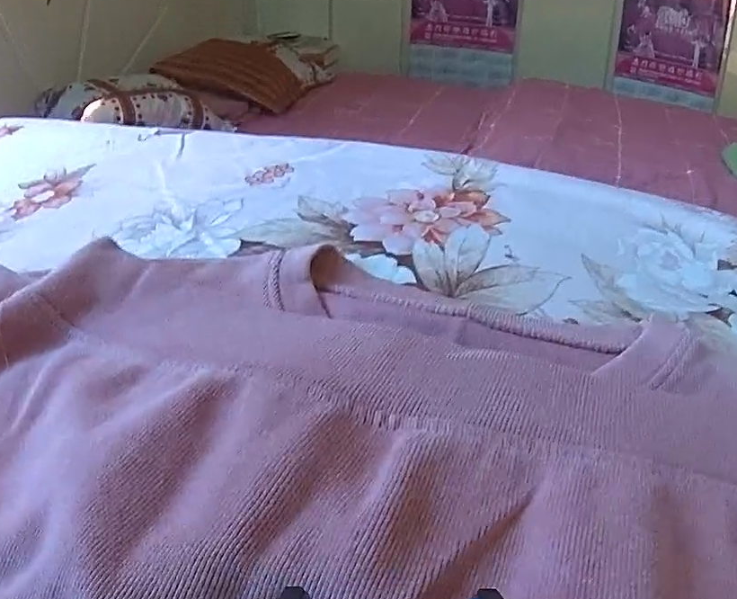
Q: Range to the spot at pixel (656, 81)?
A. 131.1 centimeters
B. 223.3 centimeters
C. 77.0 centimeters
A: B
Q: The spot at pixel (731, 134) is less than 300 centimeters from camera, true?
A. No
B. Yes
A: B
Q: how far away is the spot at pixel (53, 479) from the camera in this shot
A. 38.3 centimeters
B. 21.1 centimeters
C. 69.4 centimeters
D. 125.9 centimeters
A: B
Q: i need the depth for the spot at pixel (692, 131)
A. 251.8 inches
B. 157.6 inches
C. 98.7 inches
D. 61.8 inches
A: D
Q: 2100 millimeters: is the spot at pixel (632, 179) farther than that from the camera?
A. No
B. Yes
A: A
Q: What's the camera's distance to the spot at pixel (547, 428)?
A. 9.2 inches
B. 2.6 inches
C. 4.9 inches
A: A
